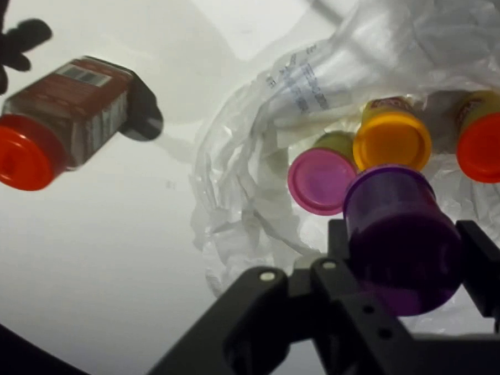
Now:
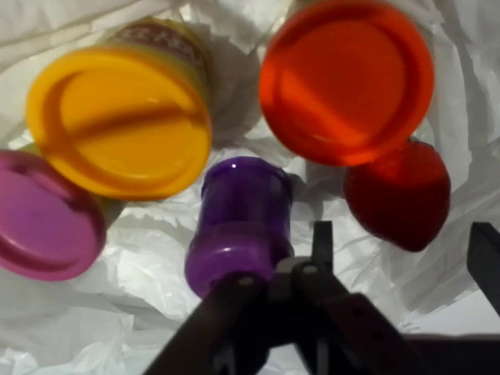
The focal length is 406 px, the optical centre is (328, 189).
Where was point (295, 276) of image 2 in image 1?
on the gripper
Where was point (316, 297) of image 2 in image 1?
on the gripper
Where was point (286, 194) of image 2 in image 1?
[427, 190]
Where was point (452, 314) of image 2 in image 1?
hidden
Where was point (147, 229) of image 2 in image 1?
hidden
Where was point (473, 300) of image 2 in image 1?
out of view
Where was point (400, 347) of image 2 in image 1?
on the gripper
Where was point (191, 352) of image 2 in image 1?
on the gripper
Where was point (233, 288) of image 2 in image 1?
on the gripper
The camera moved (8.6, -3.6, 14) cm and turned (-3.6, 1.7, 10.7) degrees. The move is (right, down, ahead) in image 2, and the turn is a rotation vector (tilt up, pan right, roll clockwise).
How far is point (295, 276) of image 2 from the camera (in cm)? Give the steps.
Same point in image 1: it moves with the camera, so can't triangulate
Depth ≈ 12.0 cm
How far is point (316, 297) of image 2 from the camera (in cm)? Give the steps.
Same point in image 1: it moves with the camera, so can't triangulate
Depth ≈ 10.6 cm
